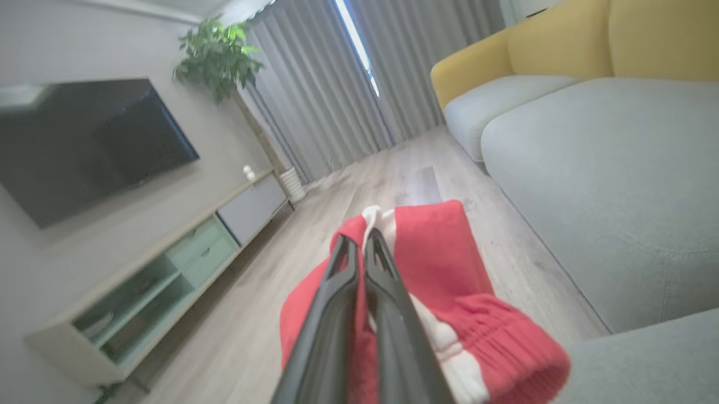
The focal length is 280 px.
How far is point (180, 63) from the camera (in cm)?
245.4
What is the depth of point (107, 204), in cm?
164.8
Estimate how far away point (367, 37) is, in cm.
306.1
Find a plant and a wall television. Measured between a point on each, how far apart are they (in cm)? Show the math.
Plant: at (216, 56), depth ≈ 249.5 cm
Wall television: at (85, 146), depth ≈ 156.4 cm
Difference in the image plane ≈ 110.7 cm
Depth difference = 249.5 − 156.4 = 93.1 cm
Distance = √(difference in the image plane² + depth difference²) = √(110.7² + 93.1²) = 144.6 cm
